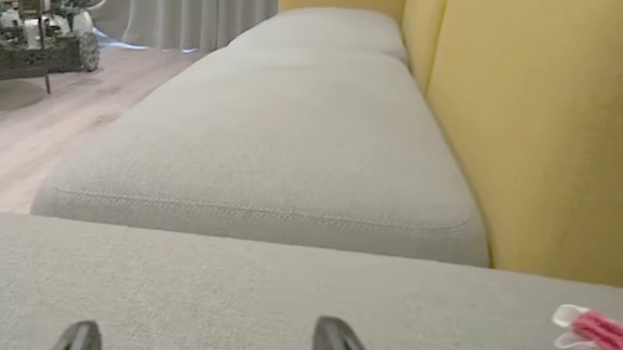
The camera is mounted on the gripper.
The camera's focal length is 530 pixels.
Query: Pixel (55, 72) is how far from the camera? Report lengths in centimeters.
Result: 280.2 cm
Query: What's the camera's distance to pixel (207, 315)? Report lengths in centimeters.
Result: 32.1 cm
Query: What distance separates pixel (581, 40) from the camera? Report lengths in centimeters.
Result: 56.1 cm
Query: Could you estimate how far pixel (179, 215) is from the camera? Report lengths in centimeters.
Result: 60.0 cm
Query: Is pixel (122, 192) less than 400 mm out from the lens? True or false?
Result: False
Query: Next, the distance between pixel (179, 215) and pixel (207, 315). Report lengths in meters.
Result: 0.295 m
